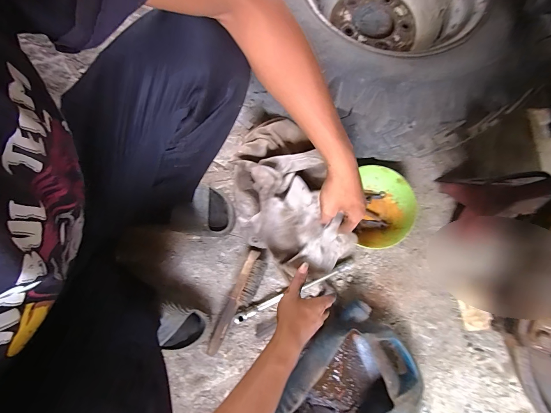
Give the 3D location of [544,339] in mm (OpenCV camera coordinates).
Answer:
(238, 118, 255)

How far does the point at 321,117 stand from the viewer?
1.210 ft

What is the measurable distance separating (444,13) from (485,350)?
83.3 centimetres

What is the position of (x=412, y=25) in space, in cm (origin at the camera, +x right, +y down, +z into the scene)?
(37.2, -49.2, 78.1)

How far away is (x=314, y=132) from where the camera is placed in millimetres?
382

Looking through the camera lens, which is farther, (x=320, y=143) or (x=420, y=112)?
(x=420, y=112)

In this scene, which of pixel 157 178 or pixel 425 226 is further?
pixel 425 226

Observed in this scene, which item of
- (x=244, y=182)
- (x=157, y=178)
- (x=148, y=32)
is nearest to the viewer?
(x=148, y=32)

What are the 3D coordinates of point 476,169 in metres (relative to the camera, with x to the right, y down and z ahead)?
(0.506, -0.094, 0.722)

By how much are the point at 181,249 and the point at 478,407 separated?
2.472 feet

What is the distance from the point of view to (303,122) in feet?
1.234

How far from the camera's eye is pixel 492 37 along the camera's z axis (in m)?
0.591

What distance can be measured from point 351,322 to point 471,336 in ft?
1.001

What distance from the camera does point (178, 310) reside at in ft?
1.954

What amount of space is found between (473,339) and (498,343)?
53 millimetres

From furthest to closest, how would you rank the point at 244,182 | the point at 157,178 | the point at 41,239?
1. the point at 244,182
2. the point at 157,178
3. the point at 41,239

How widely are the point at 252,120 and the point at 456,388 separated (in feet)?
2.651

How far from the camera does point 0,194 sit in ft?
0.645

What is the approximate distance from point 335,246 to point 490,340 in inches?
17.75

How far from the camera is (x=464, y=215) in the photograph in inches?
26.46

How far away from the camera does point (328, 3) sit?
81.5 centimetres

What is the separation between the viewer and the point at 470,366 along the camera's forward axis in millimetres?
656

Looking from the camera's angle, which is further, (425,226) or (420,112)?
(425,226)
